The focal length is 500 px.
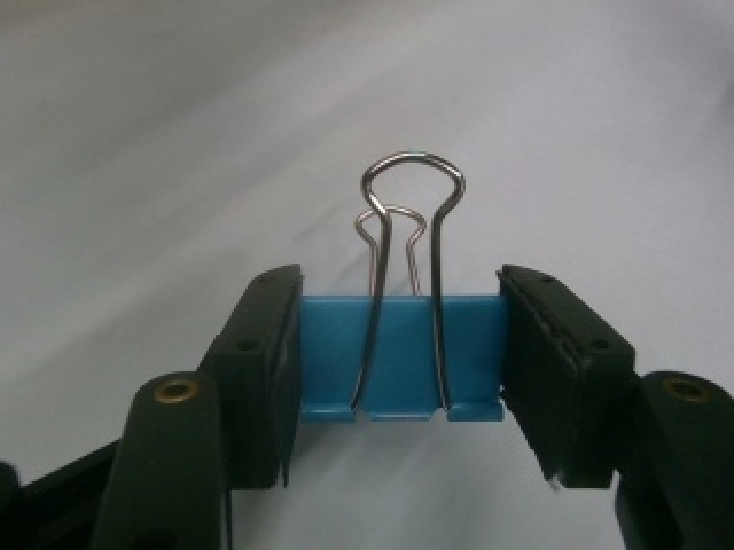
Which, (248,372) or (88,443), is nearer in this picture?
(248,372)

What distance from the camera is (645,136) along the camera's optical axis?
0.690ft

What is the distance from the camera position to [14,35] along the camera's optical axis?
0.144 m

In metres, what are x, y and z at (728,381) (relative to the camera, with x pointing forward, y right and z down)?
(0.166, 0.119, 0.035)

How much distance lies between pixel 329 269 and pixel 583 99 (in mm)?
141

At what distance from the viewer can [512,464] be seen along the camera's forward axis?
13.2cm

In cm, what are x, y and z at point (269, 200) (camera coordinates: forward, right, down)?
(14.5, -2.9, -2.2)

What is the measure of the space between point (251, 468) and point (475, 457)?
0.077 meters

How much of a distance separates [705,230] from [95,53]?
0.740 ft

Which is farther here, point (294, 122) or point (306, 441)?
point (294, 122)

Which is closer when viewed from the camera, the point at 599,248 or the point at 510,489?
the point at 510,489

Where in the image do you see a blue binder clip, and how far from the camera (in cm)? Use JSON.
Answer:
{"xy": [400, 358], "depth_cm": 8.9}

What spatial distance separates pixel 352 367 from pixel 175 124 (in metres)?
0.100

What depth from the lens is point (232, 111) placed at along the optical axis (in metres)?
0.155

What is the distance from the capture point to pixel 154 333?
0.120 meters

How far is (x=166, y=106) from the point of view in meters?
0.149

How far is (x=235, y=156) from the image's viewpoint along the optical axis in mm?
149

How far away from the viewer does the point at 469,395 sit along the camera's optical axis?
0.092 meters
